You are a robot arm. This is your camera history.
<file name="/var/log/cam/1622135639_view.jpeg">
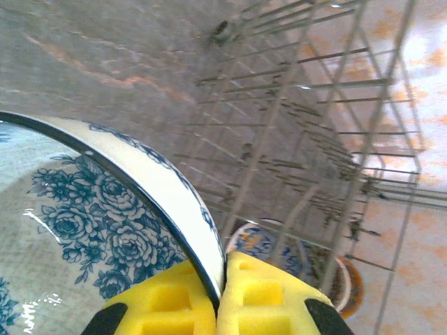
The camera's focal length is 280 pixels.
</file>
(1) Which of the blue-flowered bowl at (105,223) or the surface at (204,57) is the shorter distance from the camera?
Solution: blue-flowered bowl at (105,223)
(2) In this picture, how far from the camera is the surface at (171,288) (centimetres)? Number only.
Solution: 7.1
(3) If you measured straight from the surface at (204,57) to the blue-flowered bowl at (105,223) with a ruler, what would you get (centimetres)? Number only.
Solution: 30.7
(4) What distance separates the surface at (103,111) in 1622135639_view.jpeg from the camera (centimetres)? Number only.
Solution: 29.4
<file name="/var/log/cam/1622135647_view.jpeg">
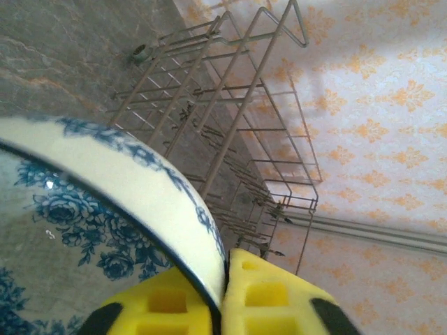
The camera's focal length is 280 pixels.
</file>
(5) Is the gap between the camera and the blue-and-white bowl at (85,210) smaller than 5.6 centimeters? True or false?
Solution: false
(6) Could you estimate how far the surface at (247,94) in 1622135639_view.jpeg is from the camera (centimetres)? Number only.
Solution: 43.7
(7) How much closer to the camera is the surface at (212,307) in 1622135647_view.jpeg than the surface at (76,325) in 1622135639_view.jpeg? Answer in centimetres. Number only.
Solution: 6.0
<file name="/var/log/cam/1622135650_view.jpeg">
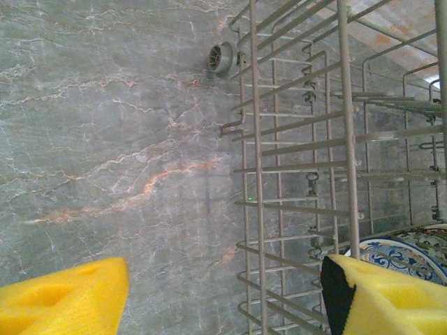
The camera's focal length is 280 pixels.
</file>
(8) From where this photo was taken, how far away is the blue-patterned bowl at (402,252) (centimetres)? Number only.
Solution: 32.8
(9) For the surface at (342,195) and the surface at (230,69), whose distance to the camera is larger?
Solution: surface at (342,195)
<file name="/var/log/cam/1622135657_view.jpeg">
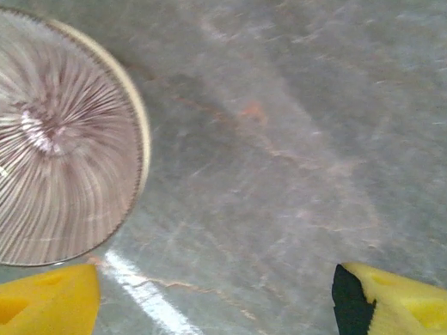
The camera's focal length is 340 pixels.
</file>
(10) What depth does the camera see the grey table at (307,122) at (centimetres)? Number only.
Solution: 23.0
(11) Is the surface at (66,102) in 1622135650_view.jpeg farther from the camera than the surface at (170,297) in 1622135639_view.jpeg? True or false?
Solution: true
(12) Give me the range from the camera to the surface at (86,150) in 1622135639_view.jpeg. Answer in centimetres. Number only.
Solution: 6.4
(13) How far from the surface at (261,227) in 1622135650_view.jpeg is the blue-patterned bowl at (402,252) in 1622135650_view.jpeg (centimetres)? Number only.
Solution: 22.4
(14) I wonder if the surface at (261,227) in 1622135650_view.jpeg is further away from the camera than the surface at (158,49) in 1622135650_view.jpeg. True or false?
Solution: false
